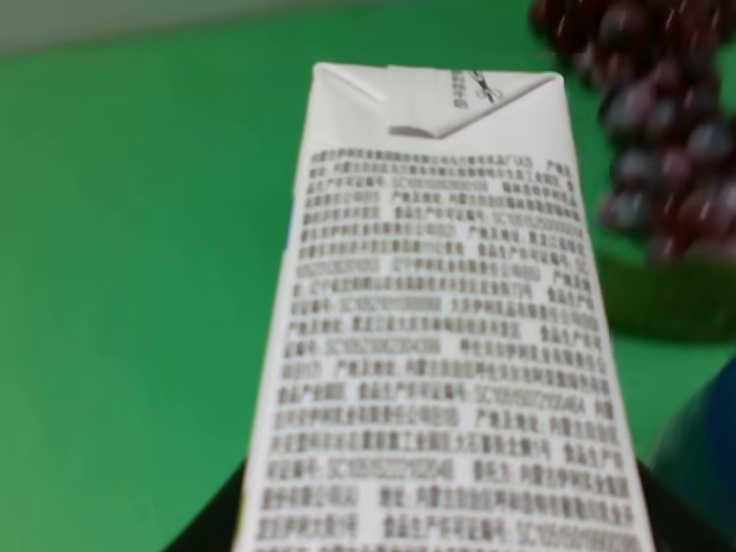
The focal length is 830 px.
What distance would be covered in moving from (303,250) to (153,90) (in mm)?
349

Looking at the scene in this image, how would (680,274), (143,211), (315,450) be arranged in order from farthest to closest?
(143,211), (680,274), (315,450)

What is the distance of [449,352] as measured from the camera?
0.088 m

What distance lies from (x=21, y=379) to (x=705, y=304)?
0.276m

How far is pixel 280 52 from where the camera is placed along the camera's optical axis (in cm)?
42.6

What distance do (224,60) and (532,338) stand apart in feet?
1.202

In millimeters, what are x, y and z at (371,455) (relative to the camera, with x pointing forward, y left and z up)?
(80, 0, -18)

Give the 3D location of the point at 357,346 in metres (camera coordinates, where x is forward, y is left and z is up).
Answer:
(0.088, 0.001, -0.008)

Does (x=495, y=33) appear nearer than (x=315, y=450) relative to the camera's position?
No

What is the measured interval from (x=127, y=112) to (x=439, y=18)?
0.164 metres

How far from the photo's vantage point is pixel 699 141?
1.071 ft

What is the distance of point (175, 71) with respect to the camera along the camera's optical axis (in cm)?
42.4

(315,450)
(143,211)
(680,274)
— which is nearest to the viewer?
(315,450)

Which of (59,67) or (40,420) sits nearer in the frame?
(40,420)

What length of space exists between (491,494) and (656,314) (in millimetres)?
265

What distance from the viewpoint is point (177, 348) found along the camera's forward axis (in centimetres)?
35.0

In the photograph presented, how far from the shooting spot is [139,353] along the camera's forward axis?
1.146 feet

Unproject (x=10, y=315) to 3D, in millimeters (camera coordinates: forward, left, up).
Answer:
(362, 153, -17)

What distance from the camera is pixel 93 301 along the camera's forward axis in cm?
36.3

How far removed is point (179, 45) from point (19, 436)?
21.1 centimetres

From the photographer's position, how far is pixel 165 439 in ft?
1.085

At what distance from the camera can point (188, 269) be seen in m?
0.368

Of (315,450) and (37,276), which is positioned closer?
(315,450)
